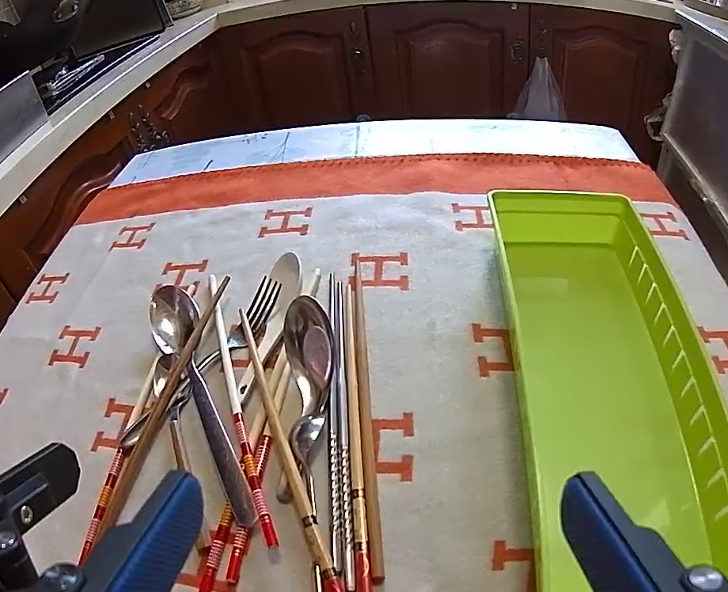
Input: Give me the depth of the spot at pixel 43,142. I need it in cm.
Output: From the lens, the spot at pixel 43,142 is about 51.8 cm away.
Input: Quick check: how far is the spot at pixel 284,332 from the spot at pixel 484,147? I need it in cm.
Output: The estimated distance from the spot at pixel 484,147 to the spot at pixel 284,332 is 33.2 cm.
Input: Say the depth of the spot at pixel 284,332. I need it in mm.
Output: The estimated depth of the spot at pixel 284,332 from the camera is 315 mm.
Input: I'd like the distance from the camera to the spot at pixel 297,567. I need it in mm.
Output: The camera is separated from the spot at pixel 297,567 by 221 mm.
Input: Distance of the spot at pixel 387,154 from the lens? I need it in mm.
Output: The camera sees the spot at pixel 387,154 at a depth of 524 mm.
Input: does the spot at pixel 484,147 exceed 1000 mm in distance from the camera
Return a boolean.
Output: false
